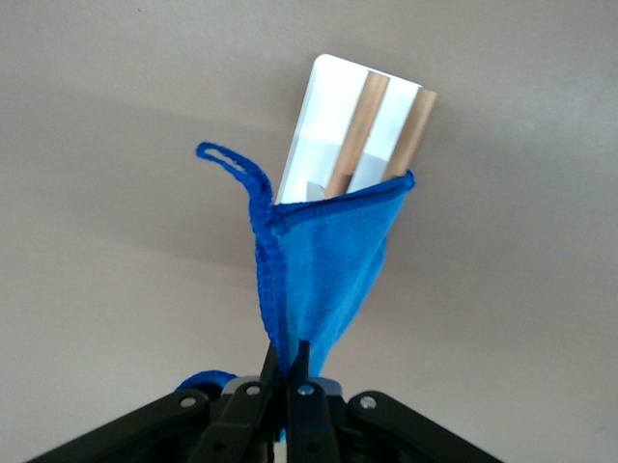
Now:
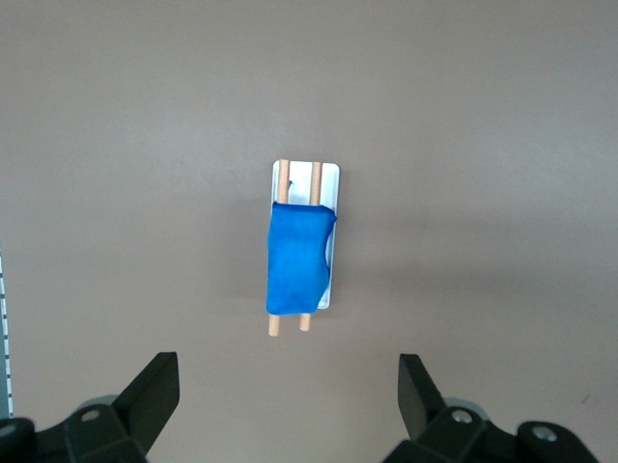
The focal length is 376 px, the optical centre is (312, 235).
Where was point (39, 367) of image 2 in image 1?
out of view
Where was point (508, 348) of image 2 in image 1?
[547, 373]
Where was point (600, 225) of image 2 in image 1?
out of view
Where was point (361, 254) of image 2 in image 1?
[413, 233]
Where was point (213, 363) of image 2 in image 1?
[164, 336]
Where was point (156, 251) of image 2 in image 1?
[83, 165]
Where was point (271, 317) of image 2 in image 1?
hidden
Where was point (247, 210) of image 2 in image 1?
[253, 130]
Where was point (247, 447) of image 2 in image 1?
hidden
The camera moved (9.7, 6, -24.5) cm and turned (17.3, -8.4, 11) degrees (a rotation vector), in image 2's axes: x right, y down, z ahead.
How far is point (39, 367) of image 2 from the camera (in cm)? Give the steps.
In image 1: out of view, so can't triangulate
Depth by eye ≈ 69.2 cm
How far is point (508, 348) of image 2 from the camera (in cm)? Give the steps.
In image 1: (547, 373)
Lens distortion: small
Corrected for the turn = (547, 373) rotated by (-17.3, 8.4, -11) degrees = (727, 479)
Disparity in x = 727 − 508 = 219 px
Pixels from centre = 727 − 312 = 415 px
Depth = (focal length × move right − pixels from centre × move ahead) / disparity = (376 × 9.7 − 415 × (-24.5)) / 219 = (3647.2 − (-10167.5)) / 219 = 13814.7 / 219 = 63.1 cm
